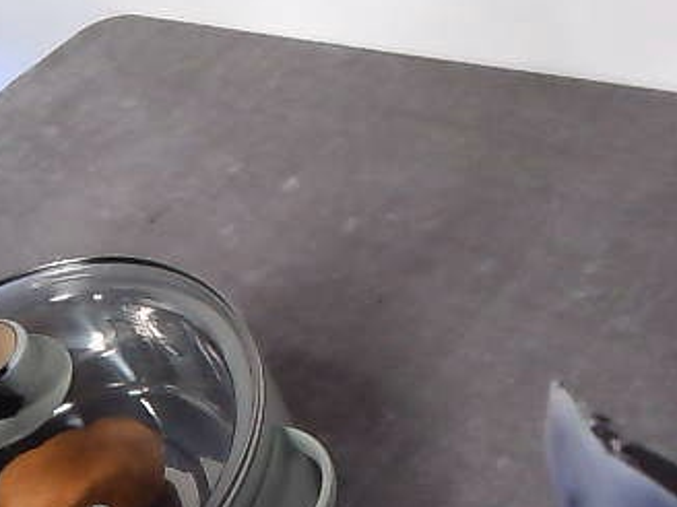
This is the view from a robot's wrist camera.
The z-distance from the camera to the brown potato at x=77, y=483 is eighteen inches.
The z-distance from the camera to the lid at x=178, y=359 is twenty-one inches.
The z-distance from the camera to point x=552, y=42 is thirty-two inches.
The z-distance from the camera to point x=269, y=62 is thirty-seven inches.
The z-distance from the camera to point x=395, y=435 is twenty-three inches.
The z-distance from the camera to point x=98, y=19 is forty-five inches.
